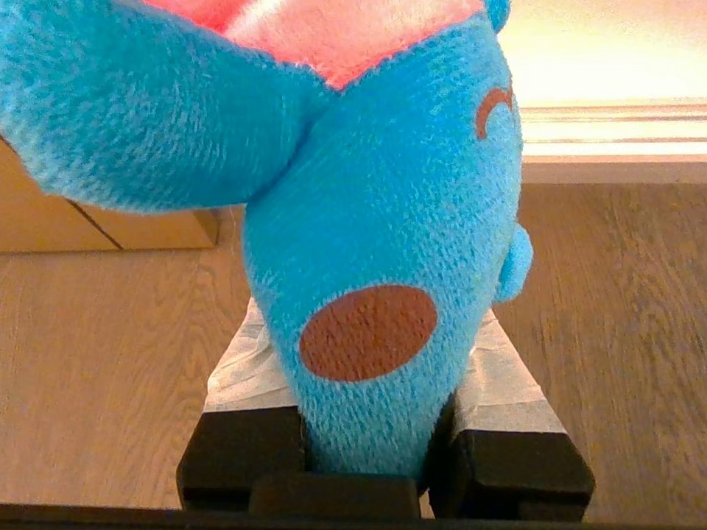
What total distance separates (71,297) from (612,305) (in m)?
0.85

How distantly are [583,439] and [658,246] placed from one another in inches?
13.38

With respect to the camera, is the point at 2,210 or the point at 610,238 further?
the point at 610,238

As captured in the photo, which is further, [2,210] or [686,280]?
[686,280]

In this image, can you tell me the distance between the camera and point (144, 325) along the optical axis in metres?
0.74

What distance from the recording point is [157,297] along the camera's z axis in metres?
0.76

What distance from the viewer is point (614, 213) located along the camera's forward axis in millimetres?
809

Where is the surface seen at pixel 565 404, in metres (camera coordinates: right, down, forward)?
(0.292, 0.193, 0.681)

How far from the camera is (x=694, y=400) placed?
69.2 cm

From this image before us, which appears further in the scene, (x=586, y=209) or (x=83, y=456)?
(x=586, y=209)

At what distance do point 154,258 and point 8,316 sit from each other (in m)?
0.26

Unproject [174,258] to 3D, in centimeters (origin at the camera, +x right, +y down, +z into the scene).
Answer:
(-29.8, -1.2, 78.1)

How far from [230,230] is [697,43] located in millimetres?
841

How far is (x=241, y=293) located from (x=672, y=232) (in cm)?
69.2

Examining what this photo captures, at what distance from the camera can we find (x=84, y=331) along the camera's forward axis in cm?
73.5

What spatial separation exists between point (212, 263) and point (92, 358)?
0.24 m

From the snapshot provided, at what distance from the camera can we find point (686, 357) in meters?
0.72

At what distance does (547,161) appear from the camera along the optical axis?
0.79 m

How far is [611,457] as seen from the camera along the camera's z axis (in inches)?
26.05

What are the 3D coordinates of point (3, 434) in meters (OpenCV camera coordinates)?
(-0.526, 0.255, 0.675)

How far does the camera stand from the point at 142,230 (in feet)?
2.30
